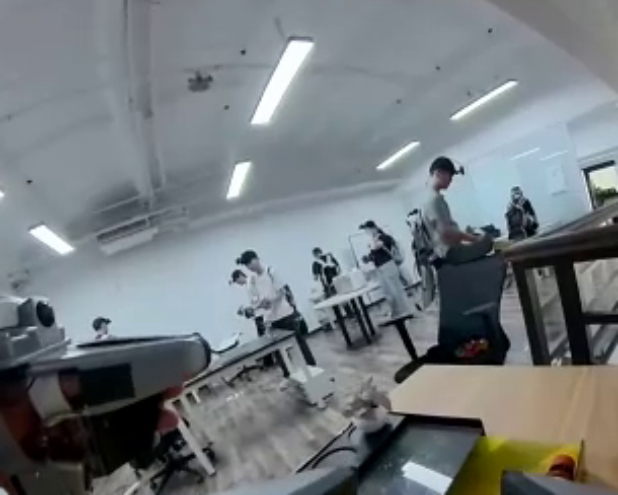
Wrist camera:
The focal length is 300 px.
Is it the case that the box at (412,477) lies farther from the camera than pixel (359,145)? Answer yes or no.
no
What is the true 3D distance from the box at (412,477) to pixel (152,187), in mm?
Approximately 5847 mm.
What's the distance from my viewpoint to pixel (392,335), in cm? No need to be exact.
Estimated at 413 cm.
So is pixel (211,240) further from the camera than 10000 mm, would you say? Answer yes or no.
no
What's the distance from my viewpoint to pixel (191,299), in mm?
Its depth is about 5903 mm.
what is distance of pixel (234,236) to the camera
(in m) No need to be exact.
About 6.31 m.
